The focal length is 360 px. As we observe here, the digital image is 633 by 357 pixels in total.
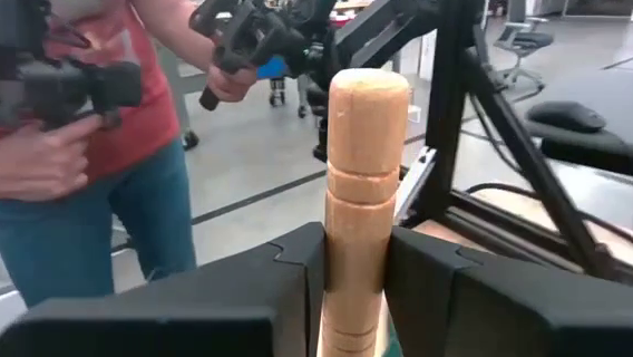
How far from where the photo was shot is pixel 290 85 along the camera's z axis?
3.99m

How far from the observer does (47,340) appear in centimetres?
3.6

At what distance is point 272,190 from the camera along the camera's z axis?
229.2 centimetres

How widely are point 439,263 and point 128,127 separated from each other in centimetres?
73.6

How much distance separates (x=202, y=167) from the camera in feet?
8.61

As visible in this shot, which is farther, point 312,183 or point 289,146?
point 289,146

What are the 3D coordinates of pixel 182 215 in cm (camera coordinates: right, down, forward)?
(-32.8, 9.1, 88.4)

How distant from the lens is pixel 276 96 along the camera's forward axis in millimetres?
3710

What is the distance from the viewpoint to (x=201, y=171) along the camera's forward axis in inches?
101.20

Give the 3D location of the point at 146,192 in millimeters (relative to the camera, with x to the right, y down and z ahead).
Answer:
(-370, 30, 789)

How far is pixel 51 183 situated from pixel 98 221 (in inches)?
14.30

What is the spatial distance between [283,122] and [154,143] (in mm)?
2627

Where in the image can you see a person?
(85, 121)

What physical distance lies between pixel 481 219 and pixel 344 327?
18.00 inches

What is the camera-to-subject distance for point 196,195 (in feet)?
7.49

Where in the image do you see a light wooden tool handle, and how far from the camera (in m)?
(359,198), 0.085 m

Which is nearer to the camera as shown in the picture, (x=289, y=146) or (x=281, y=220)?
(x=281, y=220)

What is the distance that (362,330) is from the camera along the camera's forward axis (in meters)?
0.10

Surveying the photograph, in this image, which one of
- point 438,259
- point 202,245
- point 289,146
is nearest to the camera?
point 438,259
